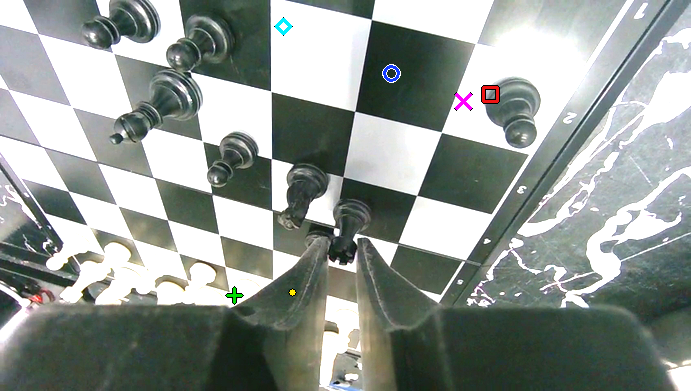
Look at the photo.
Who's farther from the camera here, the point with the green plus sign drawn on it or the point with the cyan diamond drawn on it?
The point with the green plus sign drawn on it, by depth.
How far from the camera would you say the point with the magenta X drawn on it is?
11.5 cm from the camera.
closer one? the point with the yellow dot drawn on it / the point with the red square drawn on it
Pretty sure it's the point with the yellow dot drawn on it.
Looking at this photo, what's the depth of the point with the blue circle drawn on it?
Somewhere near 11.4 cm.
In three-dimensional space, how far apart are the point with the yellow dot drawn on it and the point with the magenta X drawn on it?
They're about 8.1 cm apart.
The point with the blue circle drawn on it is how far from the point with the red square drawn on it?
3.2 cm
